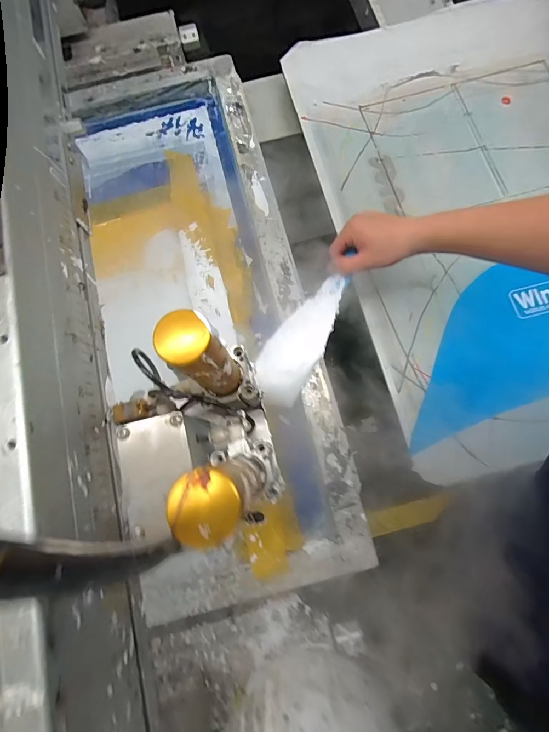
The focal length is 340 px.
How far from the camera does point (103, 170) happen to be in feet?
2.045

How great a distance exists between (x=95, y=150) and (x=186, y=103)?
0.192m

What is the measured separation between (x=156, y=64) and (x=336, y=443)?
749 millimetres

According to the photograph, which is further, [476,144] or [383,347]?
[476,144]

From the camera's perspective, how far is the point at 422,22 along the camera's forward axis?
0.659 metres

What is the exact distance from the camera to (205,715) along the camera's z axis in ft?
1.245

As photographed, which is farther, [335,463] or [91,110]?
[91,110]

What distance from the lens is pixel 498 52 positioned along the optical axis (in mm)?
644

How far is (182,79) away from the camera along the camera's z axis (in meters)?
0.627

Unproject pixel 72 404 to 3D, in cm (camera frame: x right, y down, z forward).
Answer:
(-16.3, 3.1, 27.6)

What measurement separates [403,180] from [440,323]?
0.873ft

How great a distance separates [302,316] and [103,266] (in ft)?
1.123

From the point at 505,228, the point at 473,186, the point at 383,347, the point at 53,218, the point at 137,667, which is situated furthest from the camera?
the point at 473,186

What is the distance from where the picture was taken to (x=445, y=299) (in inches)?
21.66

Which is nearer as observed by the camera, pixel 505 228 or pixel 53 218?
pixel 53 218

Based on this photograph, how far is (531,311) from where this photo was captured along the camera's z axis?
54.2 cm

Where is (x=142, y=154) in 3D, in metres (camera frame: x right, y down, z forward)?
(-0.241, -0.387, 0.624)

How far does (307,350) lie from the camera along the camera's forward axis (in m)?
0.465

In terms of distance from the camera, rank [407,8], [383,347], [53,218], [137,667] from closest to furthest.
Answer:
[137,667]
[53,218]
[383,347]
[407,8]

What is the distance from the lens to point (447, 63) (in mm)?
654

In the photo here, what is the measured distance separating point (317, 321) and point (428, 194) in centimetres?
34.1

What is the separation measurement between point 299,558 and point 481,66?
0.907 m

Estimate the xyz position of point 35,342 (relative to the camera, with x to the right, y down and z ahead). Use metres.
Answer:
(-0.178, -0.017, 0.254)
